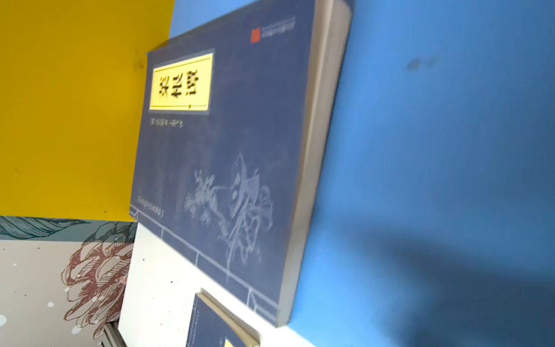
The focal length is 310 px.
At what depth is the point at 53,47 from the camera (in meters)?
0.208

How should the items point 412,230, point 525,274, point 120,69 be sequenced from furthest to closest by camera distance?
point 120,69 > point 412,230 > point 525,274

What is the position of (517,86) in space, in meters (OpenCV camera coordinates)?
(0.067, -0.023, 0.092)

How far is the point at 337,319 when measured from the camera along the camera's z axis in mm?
121

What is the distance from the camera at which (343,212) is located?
0.414 feet

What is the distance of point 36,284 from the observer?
0.567m

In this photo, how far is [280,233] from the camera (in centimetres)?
13.3

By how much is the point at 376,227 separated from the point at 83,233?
675 millimetres

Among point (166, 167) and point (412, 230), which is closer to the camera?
point (412, 230)

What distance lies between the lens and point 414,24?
0.115m

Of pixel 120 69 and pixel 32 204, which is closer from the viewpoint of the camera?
pixel 32 204

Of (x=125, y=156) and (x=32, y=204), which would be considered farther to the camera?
(x=125, y=156)

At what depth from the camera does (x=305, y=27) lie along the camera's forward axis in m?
0.128

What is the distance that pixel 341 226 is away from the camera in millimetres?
126

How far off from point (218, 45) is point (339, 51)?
7.7 cm

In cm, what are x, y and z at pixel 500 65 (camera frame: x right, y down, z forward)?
(6.4, -2.9, 9.6)

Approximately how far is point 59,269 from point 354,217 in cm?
69.0

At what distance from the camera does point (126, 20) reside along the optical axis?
0.786 ft

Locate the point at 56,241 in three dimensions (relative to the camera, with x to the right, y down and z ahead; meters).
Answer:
(-0.444, 0.128, 0.581)

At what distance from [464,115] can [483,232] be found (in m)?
0.034

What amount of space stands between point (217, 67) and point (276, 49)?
5.1 centimetres

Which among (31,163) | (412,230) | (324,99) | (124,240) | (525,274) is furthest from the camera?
(124,240)

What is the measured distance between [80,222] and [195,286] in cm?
33.9
